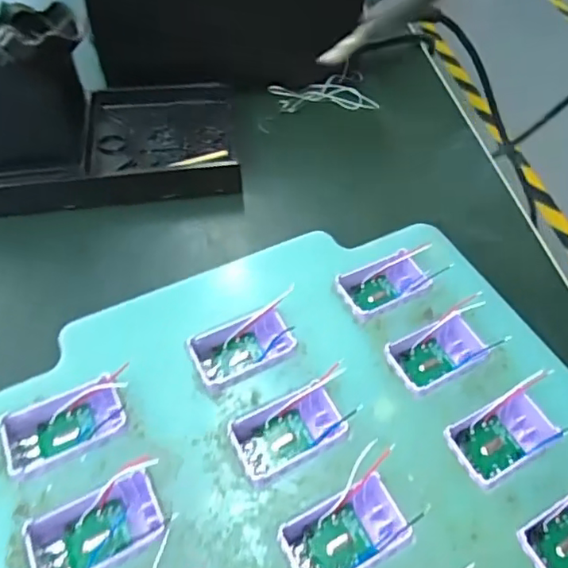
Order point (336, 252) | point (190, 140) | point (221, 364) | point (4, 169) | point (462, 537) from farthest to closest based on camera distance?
point (190, 140)
point (4, 169)
point (336, 252)
point (221, 364)
point (462, 537)

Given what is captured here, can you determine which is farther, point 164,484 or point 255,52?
point 255,52

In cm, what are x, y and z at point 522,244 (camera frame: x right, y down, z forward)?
(11.3, -1.9, 26.2)

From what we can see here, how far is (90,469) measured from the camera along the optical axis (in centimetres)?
16.8

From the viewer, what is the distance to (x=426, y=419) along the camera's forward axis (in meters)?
0.176

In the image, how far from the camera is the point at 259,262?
211 mm

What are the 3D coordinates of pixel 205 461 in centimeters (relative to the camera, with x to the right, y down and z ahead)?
(-2.1, 4.9, 16.9)

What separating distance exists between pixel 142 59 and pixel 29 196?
0.094m

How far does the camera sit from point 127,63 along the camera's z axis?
0.296 meters

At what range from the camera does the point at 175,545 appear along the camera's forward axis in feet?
0.509

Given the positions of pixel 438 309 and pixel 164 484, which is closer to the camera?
pixel 164 484

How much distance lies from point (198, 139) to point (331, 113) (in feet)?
0.259

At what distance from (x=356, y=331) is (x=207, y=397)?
0.173 ft

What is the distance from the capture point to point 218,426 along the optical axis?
0.574 ft

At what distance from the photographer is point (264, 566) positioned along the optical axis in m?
0.153

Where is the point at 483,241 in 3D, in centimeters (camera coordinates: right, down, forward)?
(9.6, -2.1, 26.9)

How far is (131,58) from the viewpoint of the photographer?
29.5 centimetres

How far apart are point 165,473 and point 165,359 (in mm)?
35

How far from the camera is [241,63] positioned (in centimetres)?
31.4

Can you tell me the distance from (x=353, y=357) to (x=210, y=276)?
0.059m

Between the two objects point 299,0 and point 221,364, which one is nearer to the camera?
point 221,364

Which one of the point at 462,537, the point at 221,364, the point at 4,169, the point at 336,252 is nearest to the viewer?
the point at 462,537
